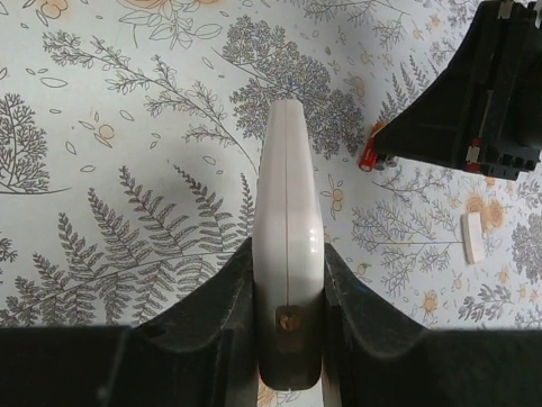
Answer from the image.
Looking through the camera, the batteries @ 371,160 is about 0.34 m away.
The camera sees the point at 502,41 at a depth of 0.24 m.
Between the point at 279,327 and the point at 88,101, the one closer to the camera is the point at 279,327.
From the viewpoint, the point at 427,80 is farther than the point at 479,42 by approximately 0.16 m.
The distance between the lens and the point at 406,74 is 0.39 m.
